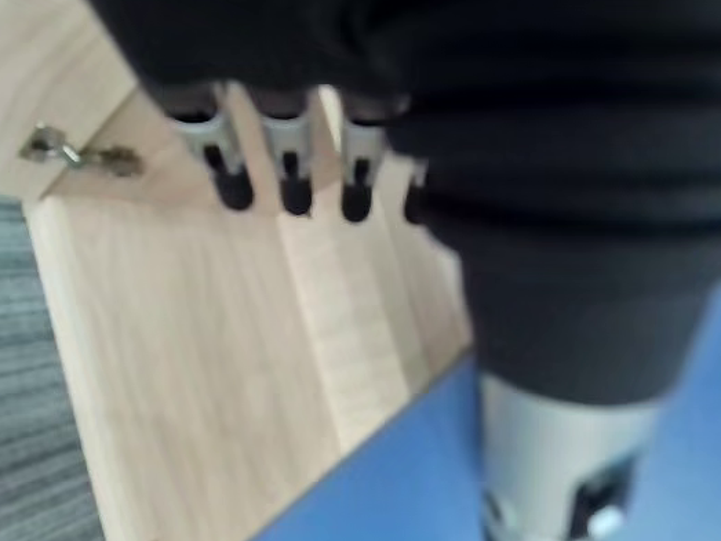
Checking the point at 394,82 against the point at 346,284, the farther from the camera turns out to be the point at 346,284.
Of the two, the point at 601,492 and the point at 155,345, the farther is the point at 155,345.
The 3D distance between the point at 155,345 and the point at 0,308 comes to 16.3 centimeters.
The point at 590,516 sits 9.0 centimeters from the camera.
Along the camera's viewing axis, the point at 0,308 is 45.0 centimeters out.
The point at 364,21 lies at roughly 4.7 centimeters from the camera.
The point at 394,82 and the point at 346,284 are 63.1 centimeters apart.
